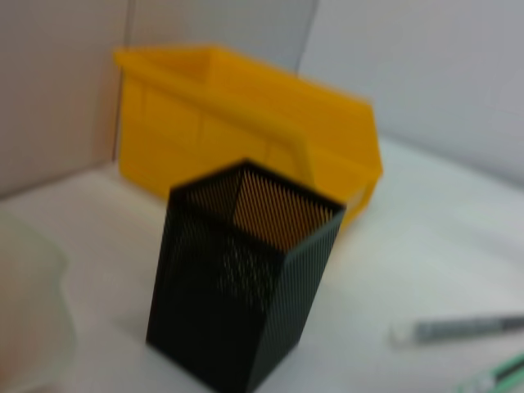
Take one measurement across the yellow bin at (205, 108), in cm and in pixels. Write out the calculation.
Actual size ≈ 23.9 cm
Edge pixels: (121, 112), (378, 151)
Size in the image = √((378 - 121)² + (151 - 112)²) = 260 px
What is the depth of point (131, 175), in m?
0.457
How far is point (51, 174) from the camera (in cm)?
42.4
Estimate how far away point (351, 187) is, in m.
0.481
